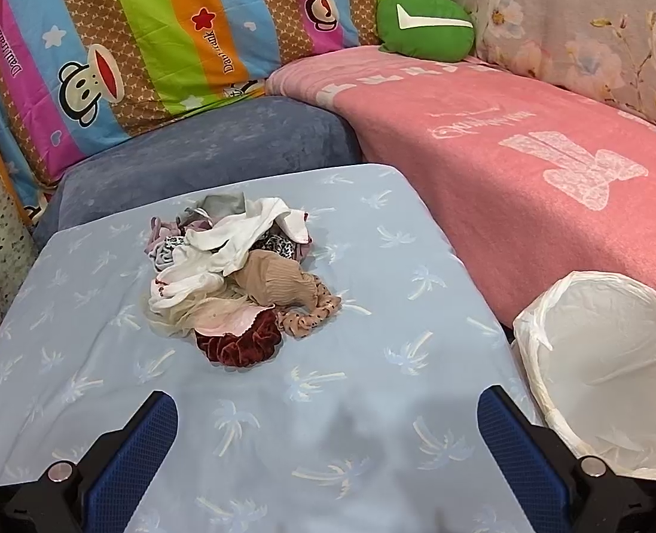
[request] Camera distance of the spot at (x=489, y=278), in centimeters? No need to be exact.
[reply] ~56 centimeters.
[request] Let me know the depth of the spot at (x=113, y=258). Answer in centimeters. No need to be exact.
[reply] ~49 centimeters.
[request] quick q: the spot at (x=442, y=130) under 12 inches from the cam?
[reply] No.
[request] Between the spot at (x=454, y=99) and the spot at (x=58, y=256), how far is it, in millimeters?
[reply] ~864 millimeters.
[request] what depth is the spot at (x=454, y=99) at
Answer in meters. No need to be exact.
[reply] ~0.74 meters.
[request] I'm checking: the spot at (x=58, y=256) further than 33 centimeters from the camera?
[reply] Yes.
